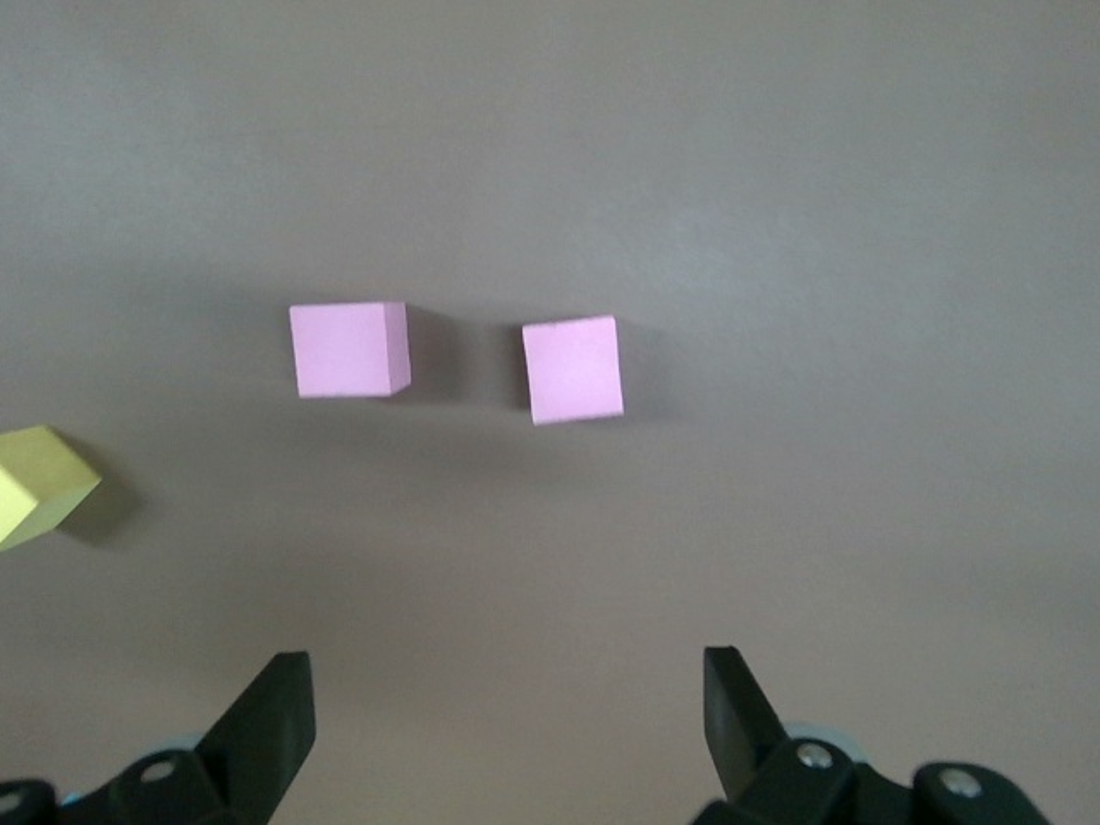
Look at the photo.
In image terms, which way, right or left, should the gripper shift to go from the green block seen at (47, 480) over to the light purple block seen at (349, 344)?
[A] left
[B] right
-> B
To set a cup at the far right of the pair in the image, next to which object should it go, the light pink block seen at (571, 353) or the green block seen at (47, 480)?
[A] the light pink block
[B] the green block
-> A
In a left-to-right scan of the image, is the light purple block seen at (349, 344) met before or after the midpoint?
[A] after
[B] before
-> B
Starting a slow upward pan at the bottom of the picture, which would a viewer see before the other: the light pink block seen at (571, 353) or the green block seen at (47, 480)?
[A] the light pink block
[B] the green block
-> B
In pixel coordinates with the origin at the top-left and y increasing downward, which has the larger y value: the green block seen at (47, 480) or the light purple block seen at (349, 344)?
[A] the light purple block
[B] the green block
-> B
